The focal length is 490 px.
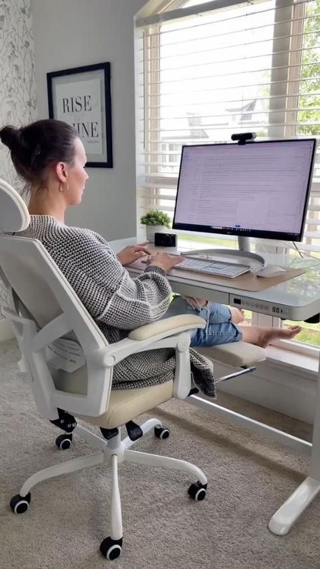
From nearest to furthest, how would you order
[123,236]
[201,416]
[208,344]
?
[208,344], [201,416], [123,236]

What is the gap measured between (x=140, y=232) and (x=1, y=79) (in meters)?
1.28

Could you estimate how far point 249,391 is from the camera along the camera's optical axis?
238 centimetres

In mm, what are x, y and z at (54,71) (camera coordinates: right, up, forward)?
(-625, 1258, 2920)

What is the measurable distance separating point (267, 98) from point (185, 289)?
1059 millimetres

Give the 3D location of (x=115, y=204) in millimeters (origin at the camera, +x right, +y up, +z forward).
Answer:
(-251, 445, 2756)

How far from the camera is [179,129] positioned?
8.08ft

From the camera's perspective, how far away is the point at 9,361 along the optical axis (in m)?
2.87

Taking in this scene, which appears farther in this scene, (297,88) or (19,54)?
(19,54)

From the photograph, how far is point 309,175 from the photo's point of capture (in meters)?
1.63

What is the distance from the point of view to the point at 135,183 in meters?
2.62

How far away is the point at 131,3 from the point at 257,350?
182cm

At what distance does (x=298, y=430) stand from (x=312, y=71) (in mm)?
1495

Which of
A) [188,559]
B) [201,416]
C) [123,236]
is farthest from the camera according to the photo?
[123,236]

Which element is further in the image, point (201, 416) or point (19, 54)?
point (19, 54)

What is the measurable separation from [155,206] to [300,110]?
0.90 meters

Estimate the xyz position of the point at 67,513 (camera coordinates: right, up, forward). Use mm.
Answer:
(-303, -753, 1625)

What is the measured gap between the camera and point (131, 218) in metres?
2.68

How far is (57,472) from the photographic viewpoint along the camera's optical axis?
1646mm

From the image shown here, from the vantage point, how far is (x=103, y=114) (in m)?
2.67

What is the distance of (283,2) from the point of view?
6.54 feet

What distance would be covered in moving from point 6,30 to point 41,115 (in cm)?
51
